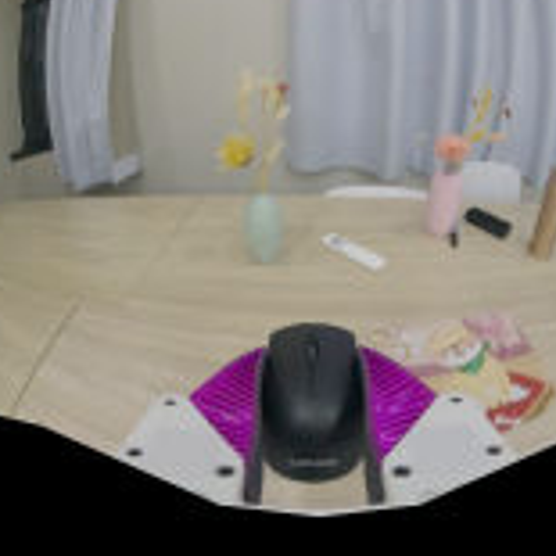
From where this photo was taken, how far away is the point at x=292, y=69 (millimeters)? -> 912 millimeters.
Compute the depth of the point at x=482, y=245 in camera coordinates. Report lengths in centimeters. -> Somewhere near 59.0 centimeters.
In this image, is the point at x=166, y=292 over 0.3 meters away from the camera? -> Yes.
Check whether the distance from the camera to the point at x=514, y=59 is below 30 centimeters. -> No.
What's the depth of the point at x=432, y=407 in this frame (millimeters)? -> 92 millimeters or so.
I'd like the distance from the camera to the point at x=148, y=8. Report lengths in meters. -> It's 0.812 meters away.
